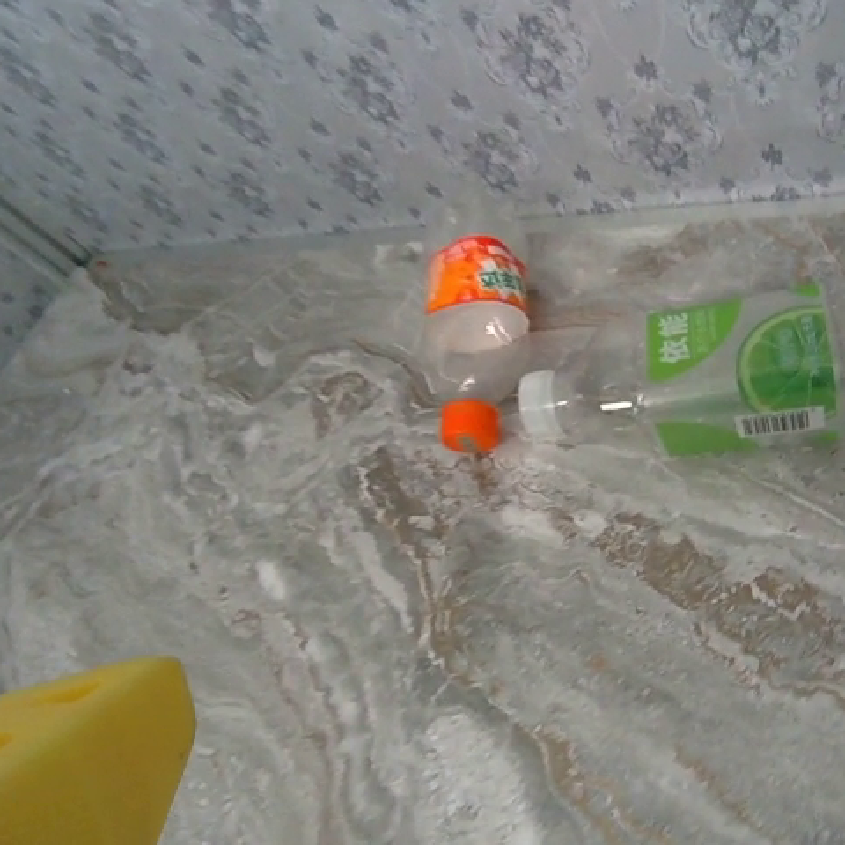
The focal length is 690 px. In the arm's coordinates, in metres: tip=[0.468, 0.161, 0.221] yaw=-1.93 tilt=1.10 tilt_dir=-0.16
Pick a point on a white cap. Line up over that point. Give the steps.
White cap: at (537, 386)
Going straight down, the gripper lands at: (737, 822)
Error right in the picture ≈ -0.051 m
Error up in the picture ≈ 0.178 m
Picture right, in the arm's axes = (cos(yaw), sin(yaw)) = (cos(-1.93), sin(-1.93)) = (-0.352, -0.936)
Picture up, in the arm's axes = (-sin(yaw), cos(yaw)) = (0.936, -0.352)
Move = error right × picture right + error up × picture up = -0.051 × (-0.352, -0.936) + 0.178 × (0.936, -0.352) = (0.185, -0.015) m
Goal = tip + move = (0.468, 0.161) + (0.185, -0.015) = (0.653, 0.146) m
Length of the move = √(0.185² + (-0.015)²) = 0.186 m
Lined up already (within 0.02 m)? 0.186 ≥ 0.02, so no
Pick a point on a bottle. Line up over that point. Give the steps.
Bottle: at (752, 370)
Going straight down, the gripper lands at: (737, 822)
Error right in the picture ≈ 0.043 m
Error up in the picture ≈ 0.149 m
Picture right, in the arm's axes = (cos(yaw), sin(yaw)) = (cos(-1.93), sin(-1.93)) = (-0.352, -0.936)
Picture up, in the arm's axes = (-sin(yaw), cos(yaw)) = (0.936, -0.352)
Move = error right × picture right + error up × picture up = 0.043 × (-0.352, -0.936) + 0.149 × (0.936, -0.352) = (0.124, -0.093) m
Goal = tip + move = (0.468, 0.161) + (0.124, -0.093) = (0.592, 0.068) m
Length of the move = √(0.124² + (-0.093)²) = 0.155 m
Lined up already (within 0.02 m)? 0.155 ≥ 0.02, so no
